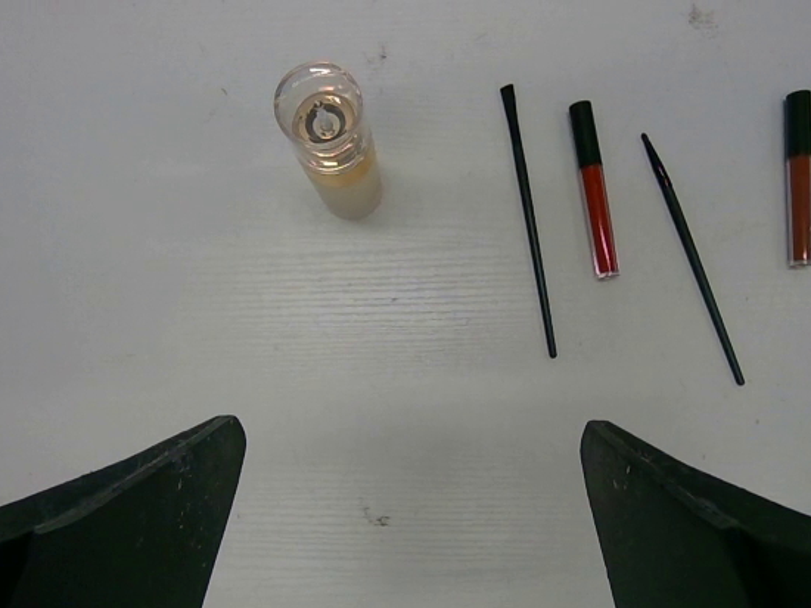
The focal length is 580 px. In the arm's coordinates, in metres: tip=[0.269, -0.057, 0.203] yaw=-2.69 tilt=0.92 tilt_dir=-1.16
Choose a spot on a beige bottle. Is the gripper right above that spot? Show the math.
Beige bottle: pixel (326, 137)
Where the gripper would land: (406, 403)
Offset right in the picture ≈ -0.035 m
Offset up in the picture ≈ 0.114 m
Picture right, in the arm's axes = (cos(yaw), sin(yaw)) = (cos(-2.69), sin(-2.69)) = (-0.900, -0.436)
Picture up, in the arm's axes = (-sin(yaw), cos(yaw)) = (0.436, -0.900)
Move = offset right × picture right + offset up × picture up = -0.035 × (-0.900, -0.436) + 0.114 × (0.436, -0.900) = (0.081, -0.087) m
New position = tip + move = (0.269, -0.057) + (0.081, -0.087) = (0.350, -0.144) m
Distance to move = √(0.081² + (-0.087)²) = 0.119 m
Lined up (within 0.02 m)? 0.119 ≥ 0.02, so no
